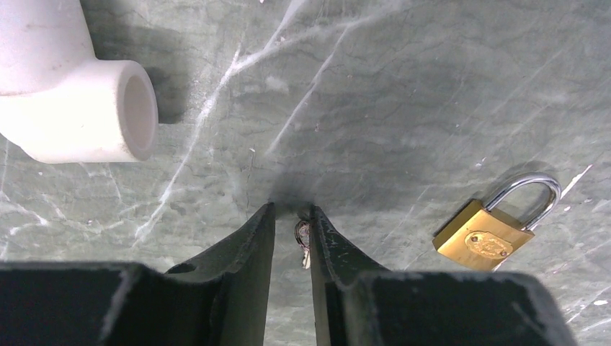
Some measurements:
Depth-wise, the white fitting or the brass padlock: which comes first? Answer in JSON.
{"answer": "white fitting"}

The length of the brass padlock is what (inches)? Answer in JSON.
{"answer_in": 2.3}

